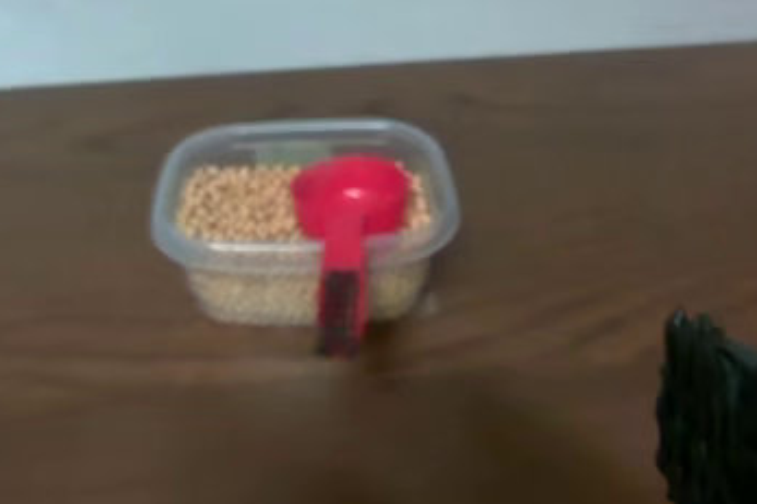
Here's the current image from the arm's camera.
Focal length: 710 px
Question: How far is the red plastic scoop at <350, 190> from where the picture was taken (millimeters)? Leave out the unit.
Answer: 401

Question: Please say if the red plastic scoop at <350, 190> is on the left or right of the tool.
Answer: right

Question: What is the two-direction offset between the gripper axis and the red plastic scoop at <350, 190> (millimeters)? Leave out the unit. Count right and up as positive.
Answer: [36, -113]

